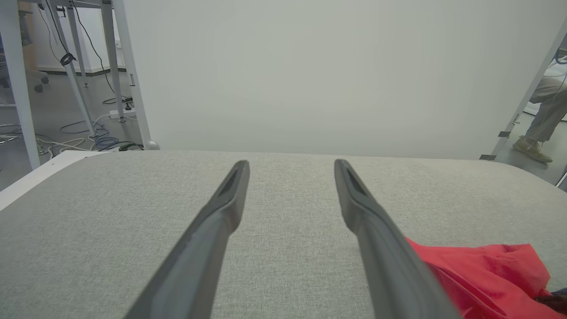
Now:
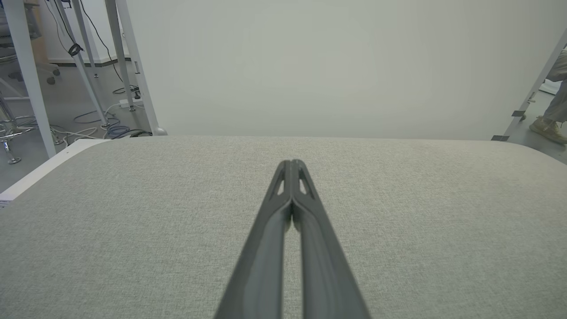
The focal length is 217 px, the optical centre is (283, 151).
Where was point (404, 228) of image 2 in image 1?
hidden
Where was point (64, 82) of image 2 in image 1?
[52, 90]
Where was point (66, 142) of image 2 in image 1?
[51, 153]
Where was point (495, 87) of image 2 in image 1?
[482, 109]
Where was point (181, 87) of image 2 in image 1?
[176, 101]
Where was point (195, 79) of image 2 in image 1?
[191, 94]
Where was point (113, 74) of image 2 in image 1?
[104, 84]
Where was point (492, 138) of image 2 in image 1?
[480, 157]
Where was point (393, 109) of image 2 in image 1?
[386, 127]
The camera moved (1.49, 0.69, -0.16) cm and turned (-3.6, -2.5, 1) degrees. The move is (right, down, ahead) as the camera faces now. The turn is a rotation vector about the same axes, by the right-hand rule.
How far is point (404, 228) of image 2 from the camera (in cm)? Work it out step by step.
In image 1: hidden, so can't triangulate
Depth ≈ 26.4 cm
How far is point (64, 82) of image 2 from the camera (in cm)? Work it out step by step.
In image 1: (52, 90)
Lens distortion: too large to triangulate
Depth ≈ 192.4 cm
